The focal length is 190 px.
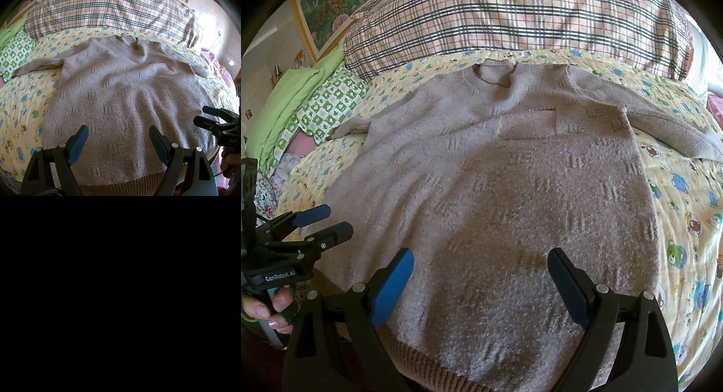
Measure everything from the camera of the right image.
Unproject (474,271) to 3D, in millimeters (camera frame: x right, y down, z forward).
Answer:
(-5, 59, 144)

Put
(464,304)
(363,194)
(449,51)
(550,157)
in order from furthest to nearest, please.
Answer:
(449,51), (363,194), (550,157), (464,304)

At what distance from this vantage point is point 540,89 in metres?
0.302

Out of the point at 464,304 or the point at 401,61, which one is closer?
the point at 464,304

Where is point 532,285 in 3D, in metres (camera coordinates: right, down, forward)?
(0.039, 0.064, 0.124)

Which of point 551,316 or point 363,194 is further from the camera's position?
point 363,194

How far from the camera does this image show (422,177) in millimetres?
235

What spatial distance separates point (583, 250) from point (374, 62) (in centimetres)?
89.4

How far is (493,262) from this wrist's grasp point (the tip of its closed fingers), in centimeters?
2.3

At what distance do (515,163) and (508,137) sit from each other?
61 mm

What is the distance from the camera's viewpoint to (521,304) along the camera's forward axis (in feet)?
0.386

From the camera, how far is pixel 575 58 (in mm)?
326

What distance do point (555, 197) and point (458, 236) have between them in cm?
9.7

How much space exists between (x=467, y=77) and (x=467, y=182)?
31.1cm

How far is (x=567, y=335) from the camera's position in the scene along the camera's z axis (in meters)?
0.093

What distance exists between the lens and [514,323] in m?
0.111

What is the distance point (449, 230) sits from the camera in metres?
0.176

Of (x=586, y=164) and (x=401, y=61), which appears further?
(x=401, y=61)

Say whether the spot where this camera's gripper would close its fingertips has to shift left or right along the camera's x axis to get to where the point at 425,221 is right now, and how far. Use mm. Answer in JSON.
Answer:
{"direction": "left", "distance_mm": 60}

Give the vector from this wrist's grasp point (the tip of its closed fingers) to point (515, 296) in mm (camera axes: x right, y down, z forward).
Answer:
(25, 36, -7)

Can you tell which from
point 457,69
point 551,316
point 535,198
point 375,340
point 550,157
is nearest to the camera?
point 375,340

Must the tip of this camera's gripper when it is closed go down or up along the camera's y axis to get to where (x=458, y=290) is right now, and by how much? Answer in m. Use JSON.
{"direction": "down", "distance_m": 0.038}

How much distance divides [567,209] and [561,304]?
8.1cm

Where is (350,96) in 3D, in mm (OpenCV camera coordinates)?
(-544, -426, 548)

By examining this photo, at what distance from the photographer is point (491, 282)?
13.5 cm

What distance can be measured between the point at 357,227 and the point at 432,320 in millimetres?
163

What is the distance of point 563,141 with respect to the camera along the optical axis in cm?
20.3
